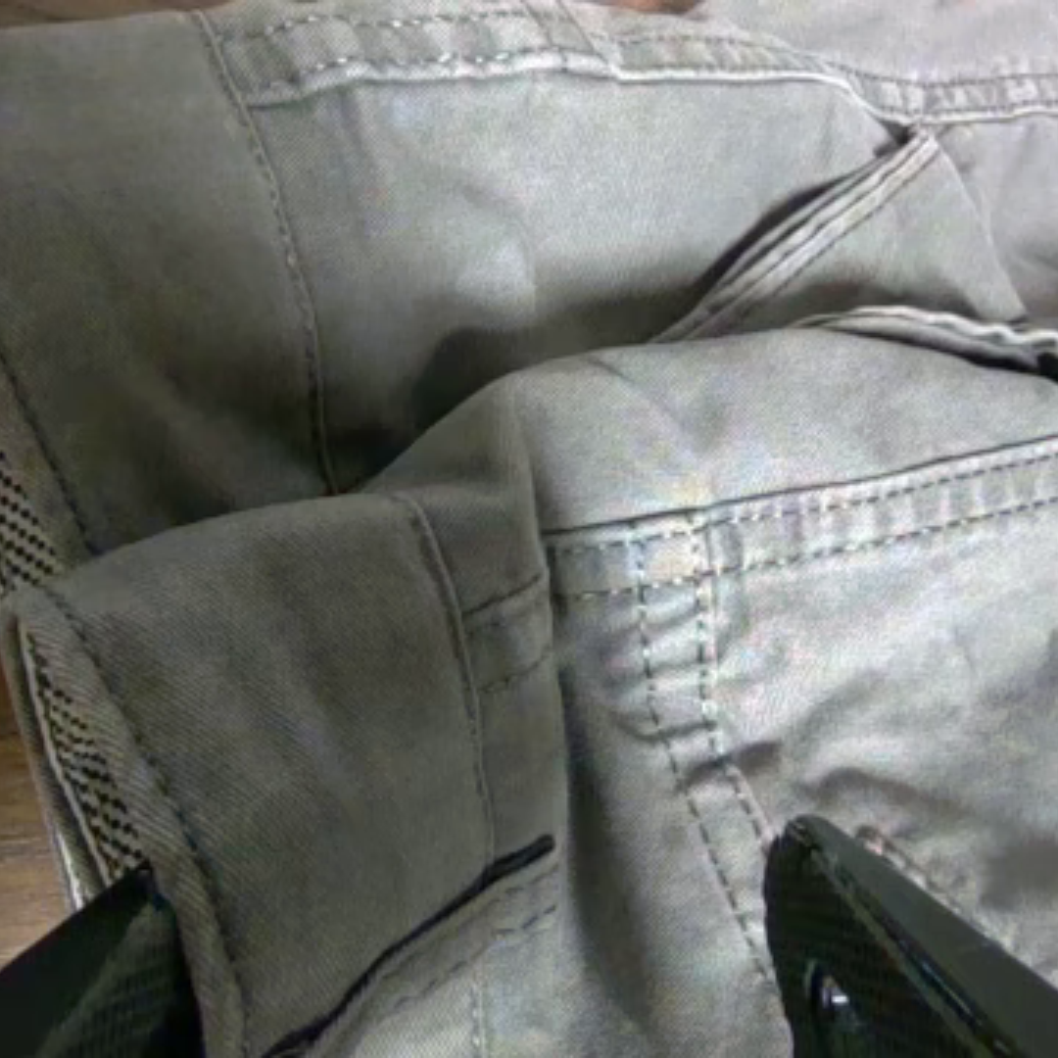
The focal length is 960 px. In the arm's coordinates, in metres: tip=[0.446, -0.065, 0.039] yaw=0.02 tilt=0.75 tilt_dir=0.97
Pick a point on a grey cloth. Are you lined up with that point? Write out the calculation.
Grey cloth: at (697, 427)
Where the gripper would land, going straight down: (472, 856)
Error right in the image ~ 0.038 m
Error up in the image ~ 0.052 m
Image right, in the arm's axes = (cos(yaw), sin(yaw)) = (cos(0.02), sin(0.02)) = (1.000, 0.020)
Image up, in the arm's axes = (-sin(yaw), cos(yaw)) = (-0.020, 1.000)
Move = error right * image right + error up * image up = 0.038 * (1.000, 0.020) + 0.052 * (-0.020, 1.000) = (0.037, 0.053) m
New position = tip + move = (0.446, -0.065) + (0.037, 0.053) = (0.483, -0.012) m
Distance to move = sqrt(0.037**2 + 0.053**2) = 0.065 m
Lined up (within 0.02 m)? 0.065 >= 0.02, so no
